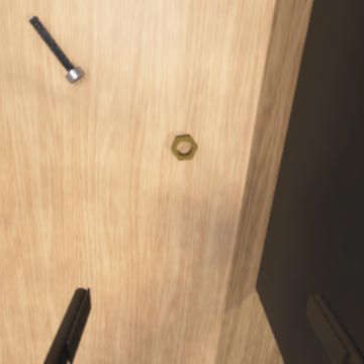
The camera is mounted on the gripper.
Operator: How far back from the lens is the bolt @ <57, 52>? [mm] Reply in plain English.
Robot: The picture puts the bolt @ <57, 52> at a depth of 315 mm.
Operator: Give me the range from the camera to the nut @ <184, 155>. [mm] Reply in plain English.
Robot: The nut @ <184, 155> has a depth from the camera of 361 mm.
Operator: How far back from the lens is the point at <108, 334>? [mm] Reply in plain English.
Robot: The camera sees the point at <108, 334> at a depth of 455 mm.
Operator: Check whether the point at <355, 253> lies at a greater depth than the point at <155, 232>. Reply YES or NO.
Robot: YES.
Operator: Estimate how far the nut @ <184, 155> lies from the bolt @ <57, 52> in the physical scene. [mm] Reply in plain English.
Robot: A straight line from the bolt @ <57, 52> to the nut @ <184, 155> would be 166 mm long.
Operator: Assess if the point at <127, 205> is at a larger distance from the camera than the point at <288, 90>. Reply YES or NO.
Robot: NO.
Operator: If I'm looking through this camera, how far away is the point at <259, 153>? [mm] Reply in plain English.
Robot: Relative to the camera, the point at <259, 153> sits at a depth of 1106 mm.
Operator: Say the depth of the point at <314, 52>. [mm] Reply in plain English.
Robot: The z-distance from the camera to the point at <314, 52> is 927 mm.
